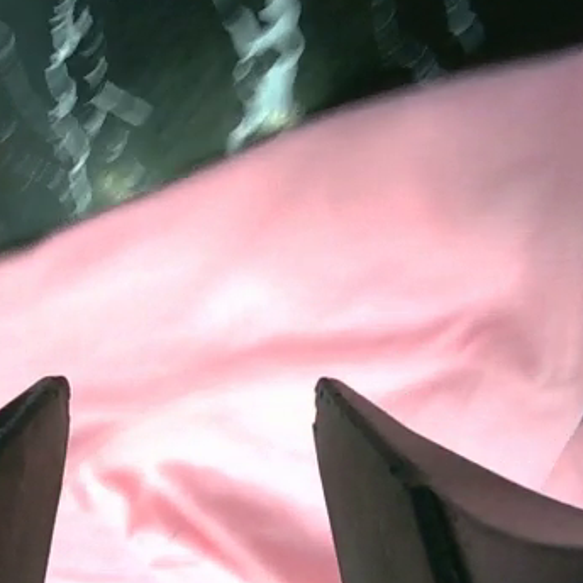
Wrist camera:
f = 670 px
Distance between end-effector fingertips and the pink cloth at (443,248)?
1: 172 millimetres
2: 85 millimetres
2
